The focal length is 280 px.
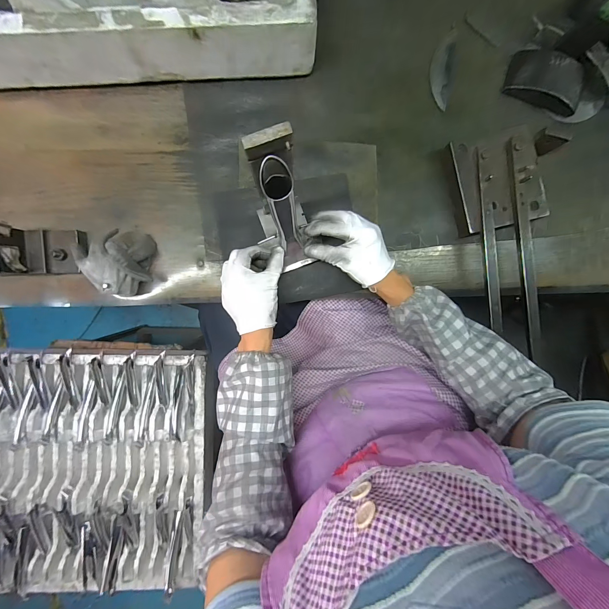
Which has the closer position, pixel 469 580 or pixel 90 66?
pixel 469 580

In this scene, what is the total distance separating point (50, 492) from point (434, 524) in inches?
35.04

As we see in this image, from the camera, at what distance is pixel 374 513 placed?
0.664 feet

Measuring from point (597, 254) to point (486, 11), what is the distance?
42.6 centimetres

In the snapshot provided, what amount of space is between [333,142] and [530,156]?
0.965 ft

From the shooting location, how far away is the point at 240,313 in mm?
383

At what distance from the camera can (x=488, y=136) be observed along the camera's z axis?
41.6cm

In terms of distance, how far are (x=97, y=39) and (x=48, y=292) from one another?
0.348m

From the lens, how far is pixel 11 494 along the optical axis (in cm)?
66.2

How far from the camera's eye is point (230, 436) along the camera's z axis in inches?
13.81

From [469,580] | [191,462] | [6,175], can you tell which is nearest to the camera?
[469,580]

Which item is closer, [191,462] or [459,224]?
[459,224]

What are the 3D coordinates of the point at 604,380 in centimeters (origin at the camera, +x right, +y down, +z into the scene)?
(131.9, 33.4, 124.1)

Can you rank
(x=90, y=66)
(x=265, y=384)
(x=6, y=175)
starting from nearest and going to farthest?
(x=265, y=384) → (x=90, y=66) → (x=6, y=175)

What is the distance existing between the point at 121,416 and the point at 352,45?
0.865m

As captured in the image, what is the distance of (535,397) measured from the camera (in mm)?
315

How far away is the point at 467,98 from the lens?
43.9 cm

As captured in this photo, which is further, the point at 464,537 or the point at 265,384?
the point at 265,384

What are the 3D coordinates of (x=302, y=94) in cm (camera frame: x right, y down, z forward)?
(-0.3, -32.5, 43.7)

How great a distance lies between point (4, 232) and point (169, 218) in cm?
20.0

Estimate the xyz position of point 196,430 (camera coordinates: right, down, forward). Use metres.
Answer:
(-0.257, 0.301, 0.672)

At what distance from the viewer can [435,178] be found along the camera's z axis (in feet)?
1.444

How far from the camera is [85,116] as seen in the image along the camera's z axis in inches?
16.80
